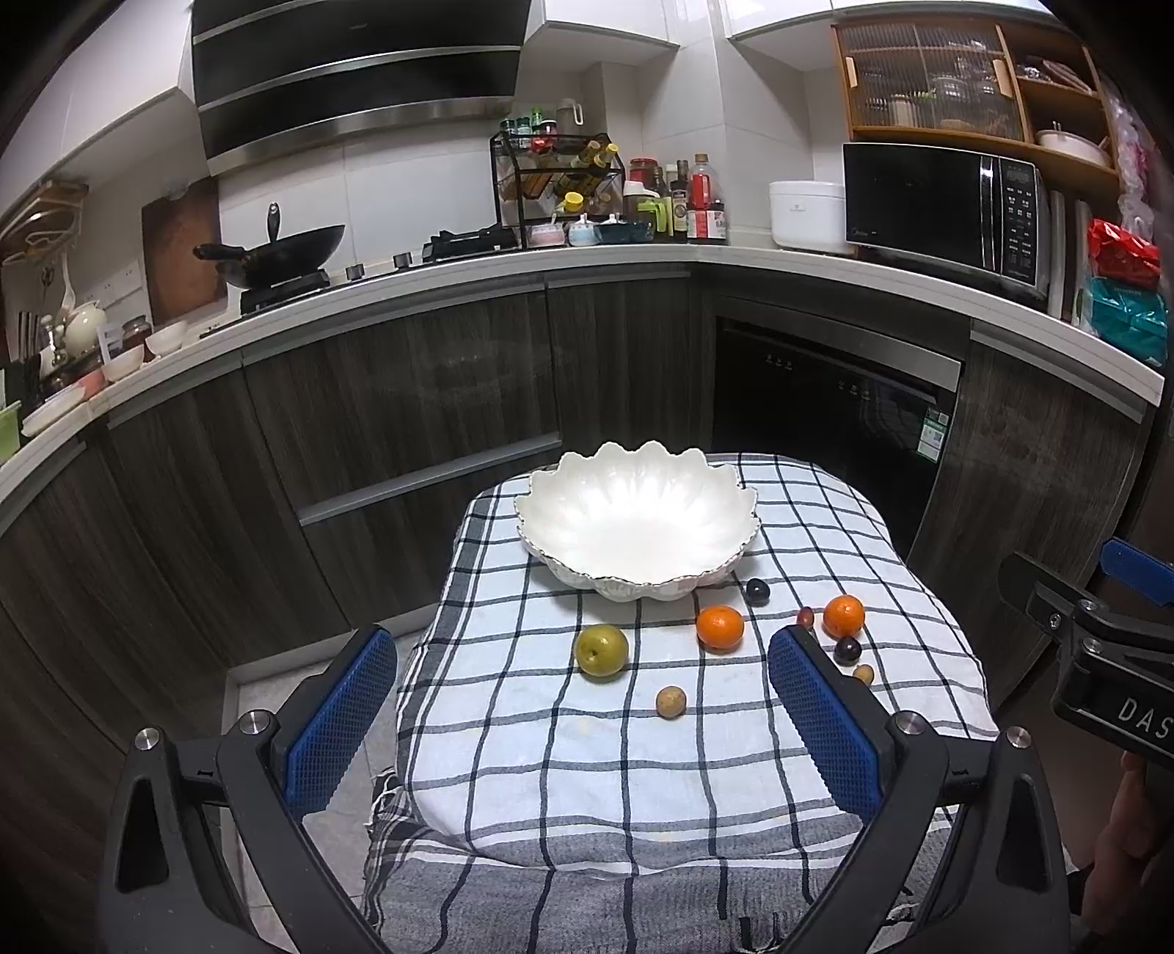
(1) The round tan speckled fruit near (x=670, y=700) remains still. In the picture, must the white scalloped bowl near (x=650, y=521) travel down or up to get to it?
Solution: down
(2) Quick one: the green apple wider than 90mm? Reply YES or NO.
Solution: NO
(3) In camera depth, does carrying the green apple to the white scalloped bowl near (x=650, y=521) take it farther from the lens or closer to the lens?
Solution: farther
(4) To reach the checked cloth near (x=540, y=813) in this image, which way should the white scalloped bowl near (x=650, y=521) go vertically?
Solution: down
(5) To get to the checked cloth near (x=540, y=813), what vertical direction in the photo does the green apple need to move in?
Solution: down
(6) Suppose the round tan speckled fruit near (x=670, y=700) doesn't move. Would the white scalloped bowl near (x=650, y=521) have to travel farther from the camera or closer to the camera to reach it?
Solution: closer
